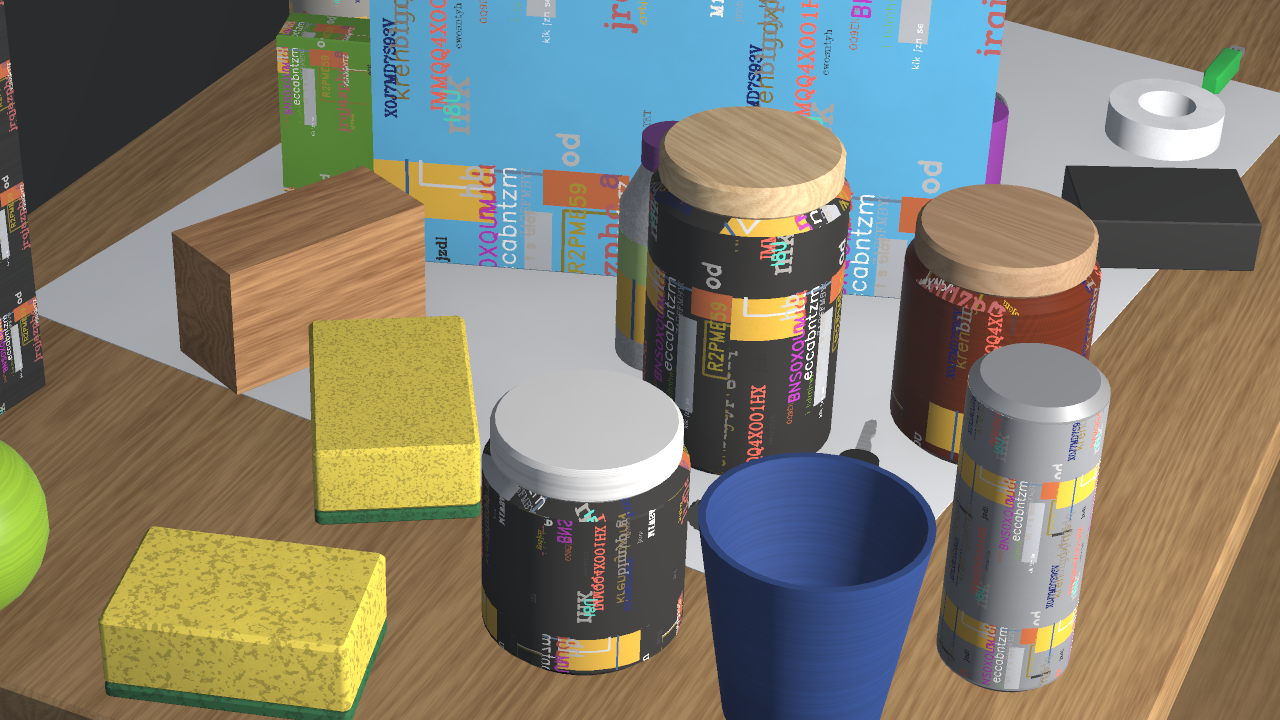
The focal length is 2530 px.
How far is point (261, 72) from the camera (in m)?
1.443
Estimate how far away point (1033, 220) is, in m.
1.107
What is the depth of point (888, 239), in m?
1.233
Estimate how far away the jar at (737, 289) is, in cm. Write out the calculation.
Physical span ≈ 8.4 cm
Endpoints: (646, 286), (842, 294)
Span in pixels = √((842 - 646)² + (294 - 286)²) = 196 px
Depth = focal length × physical span / span in pixels = 2530 × 8.4 / 196 = 108.4 cm
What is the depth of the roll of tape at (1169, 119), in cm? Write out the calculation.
Physical span ≈ 6.3 cm
Endpoints: (1107, 111), (1222, 127)
Span in pixels = √((1222 - 1107)² + (127 - 111)²) = 116 px
Depth = focal length × physical span / span in pixels = 2530 × 6.3 / 116 = 137.4 cm
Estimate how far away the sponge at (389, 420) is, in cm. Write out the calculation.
Physical span ≈ 7.0 cm
Endpoints: (311, 423), (476, 417)
Span in pixels = √((476 - 311)² + (423 - 417)²) = 165 px
Depth = focal length × physical span / span in pixels = 2530 × 7.0 / 165 = 107.3 cm
